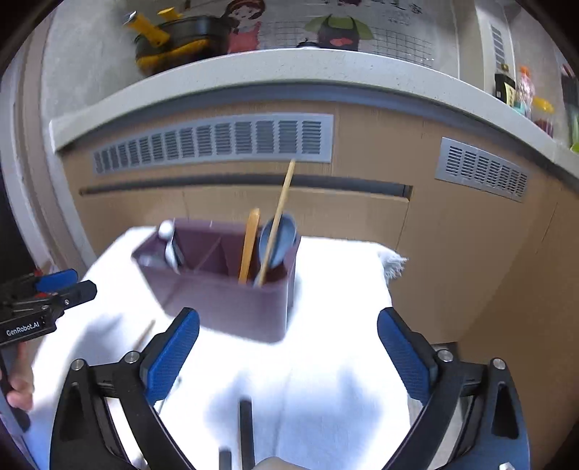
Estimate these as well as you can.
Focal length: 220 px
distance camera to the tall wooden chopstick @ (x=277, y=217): 22.0 cm.
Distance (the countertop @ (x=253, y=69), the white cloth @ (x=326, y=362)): 40.4 cm.
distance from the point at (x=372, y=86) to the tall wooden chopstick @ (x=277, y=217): 24.5 cm.
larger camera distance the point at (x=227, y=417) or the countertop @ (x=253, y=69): The countertop @ (x=253, y=69).
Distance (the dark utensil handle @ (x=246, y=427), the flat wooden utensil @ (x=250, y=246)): 19.5 cm.
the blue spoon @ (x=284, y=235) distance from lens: 23.5 cm.
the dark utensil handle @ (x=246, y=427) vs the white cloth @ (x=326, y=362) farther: The white cloth.
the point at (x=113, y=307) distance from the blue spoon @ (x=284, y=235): 30.4 cm.
